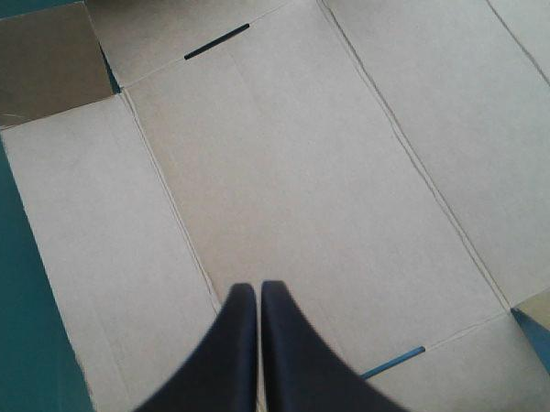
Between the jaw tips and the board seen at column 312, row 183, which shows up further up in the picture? The board seen at column 312, row 183 is further up in the picture.
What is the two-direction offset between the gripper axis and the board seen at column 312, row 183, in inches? Shift 1.8 inches right and 1.6 inches down.
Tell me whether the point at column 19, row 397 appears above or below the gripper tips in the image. The point at column 19, row 397 appears below the gripper tips in the image.
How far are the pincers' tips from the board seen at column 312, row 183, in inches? Looks like 9.1 inches.
